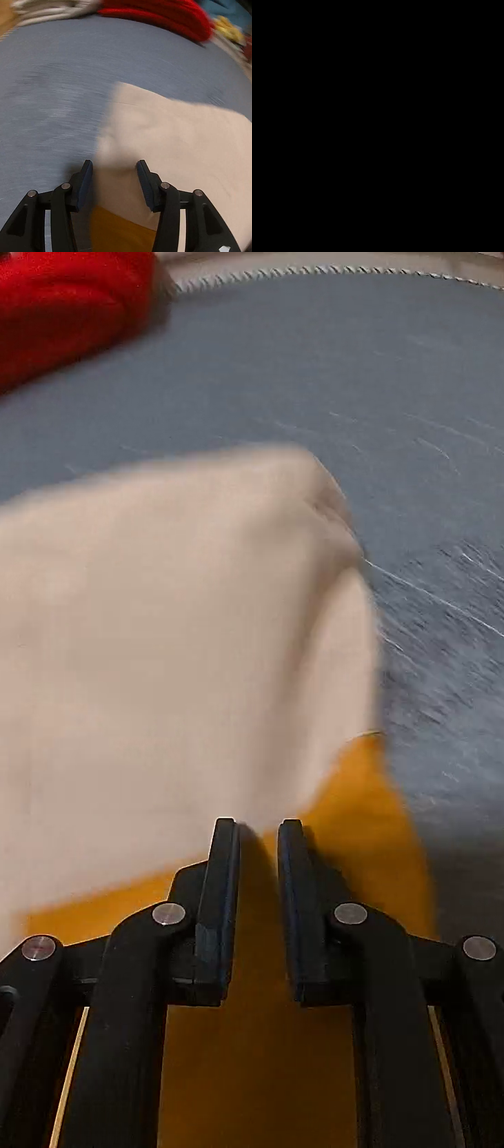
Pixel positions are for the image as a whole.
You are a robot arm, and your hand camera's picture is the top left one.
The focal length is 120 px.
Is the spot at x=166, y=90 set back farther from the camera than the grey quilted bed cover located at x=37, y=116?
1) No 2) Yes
2
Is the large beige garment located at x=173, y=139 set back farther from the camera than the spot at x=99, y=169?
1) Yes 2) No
1
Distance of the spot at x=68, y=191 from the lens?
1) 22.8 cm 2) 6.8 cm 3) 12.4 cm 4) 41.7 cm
2
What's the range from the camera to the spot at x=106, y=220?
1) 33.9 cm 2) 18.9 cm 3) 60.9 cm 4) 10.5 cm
4
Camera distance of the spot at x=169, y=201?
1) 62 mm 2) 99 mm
1
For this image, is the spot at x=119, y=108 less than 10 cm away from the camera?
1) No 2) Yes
1
